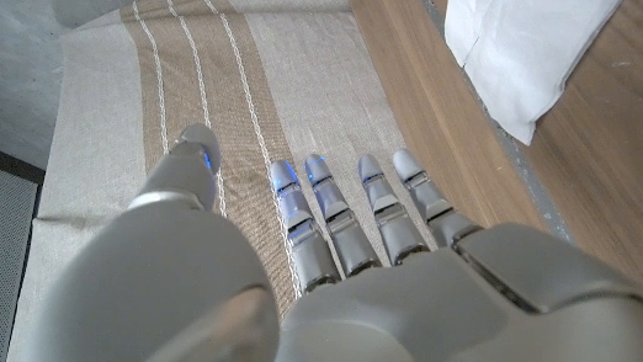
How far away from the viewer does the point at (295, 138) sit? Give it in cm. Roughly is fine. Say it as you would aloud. Sixty-one centimetres
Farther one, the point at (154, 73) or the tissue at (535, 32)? The point at (154, 73)
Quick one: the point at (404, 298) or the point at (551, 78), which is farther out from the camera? The point at (551, 78)
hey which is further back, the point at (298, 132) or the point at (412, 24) The point at (298, 132)
